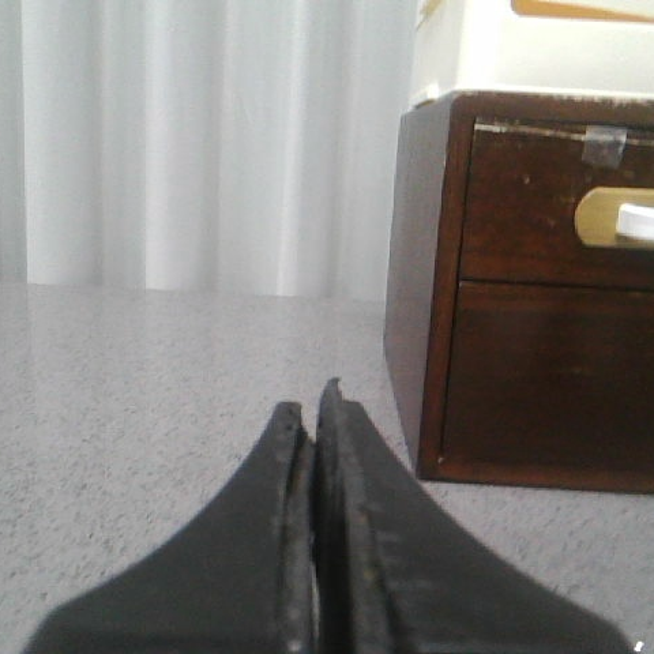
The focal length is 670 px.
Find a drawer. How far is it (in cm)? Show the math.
Location: (582, 387)
Edge pixels: (596, 486), (608, 291)
Apparent size = √((608 - 596)² + (486 - 291)²) = 195 px
Real size ≈ 11.1 cm
Depth = focal length · real size / apparent size = 670 · 11.1 / 195 = 38.1 cm
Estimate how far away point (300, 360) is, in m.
0.58
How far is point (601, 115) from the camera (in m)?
0.33
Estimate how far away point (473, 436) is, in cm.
37.0
